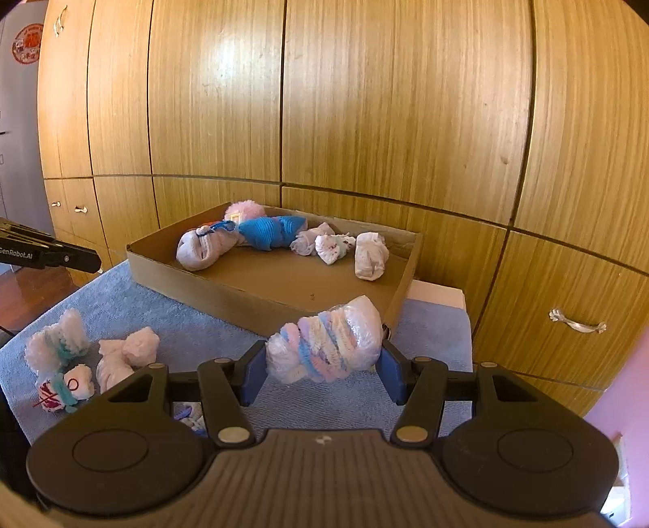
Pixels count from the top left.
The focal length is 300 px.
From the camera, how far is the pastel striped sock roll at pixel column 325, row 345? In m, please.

approximately 0.118 m

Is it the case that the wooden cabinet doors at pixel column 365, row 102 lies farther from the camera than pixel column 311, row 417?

yes

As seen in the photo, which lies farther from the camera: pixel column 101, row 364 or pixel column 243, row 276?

pixel column 243, row 276

